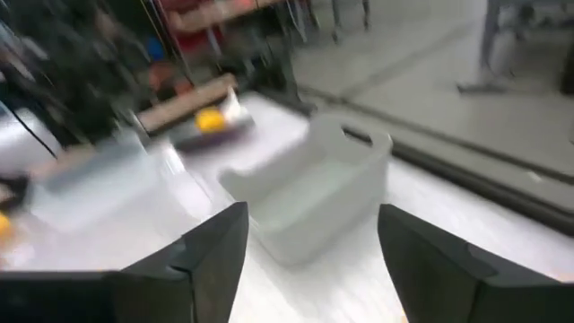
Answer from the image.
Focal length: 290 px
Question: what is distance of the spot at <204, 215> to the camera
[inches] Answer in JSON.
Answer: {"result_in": 17.4}

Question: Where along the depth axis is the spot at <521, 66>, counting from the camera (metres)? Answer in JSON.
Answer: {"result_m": 2.207}

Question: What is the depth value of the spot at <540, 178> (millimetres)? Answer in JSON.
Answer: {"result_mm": 1377}

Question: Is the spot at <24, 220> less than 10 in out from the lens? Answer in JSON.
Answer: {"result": false}

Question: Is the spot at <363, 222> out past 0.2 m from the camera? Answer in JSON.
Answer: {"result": true}

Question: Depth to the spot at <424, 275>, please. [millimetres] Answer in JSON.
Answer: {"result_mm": 77}

